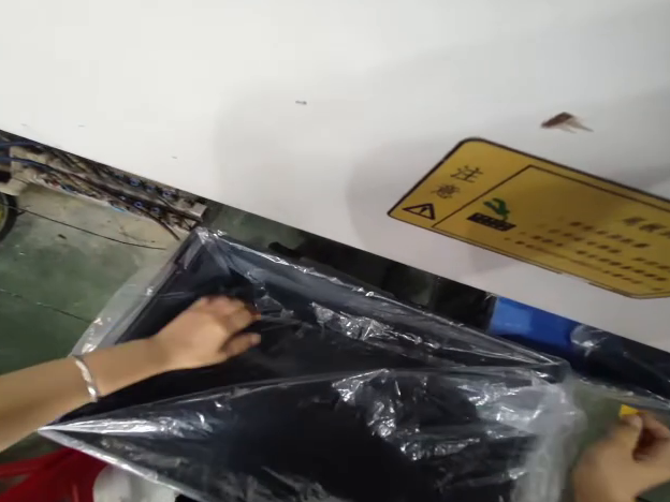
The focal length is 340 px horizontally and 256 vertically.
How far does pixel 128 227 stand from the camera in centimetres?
109.3

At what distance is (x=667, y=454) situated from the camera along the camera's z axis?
37.8 centimetres

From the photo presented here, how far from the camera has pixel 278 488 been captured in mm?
356

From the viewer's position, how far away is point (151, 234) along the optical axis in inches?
43.54

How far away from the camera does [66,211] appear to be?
1073 millimetres

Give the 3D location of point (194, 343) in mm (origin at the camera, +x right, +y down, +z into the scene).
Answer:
(-153, 133, 341)

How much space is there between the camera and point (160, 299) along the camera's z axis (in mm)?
407

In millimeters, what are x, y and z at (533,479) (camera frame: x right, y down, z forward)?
(226, 351, 396)

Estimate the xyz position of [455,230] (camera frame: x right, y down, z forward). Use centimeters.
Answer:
(6.1, -1.3, 18.6)

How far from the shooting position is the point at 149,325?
403 mm

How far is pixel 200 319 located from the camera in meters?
0.37

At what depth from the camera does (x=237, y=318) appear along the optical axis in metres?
0.39

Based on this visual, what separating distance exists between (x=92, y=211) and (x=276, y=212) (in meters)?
1.18
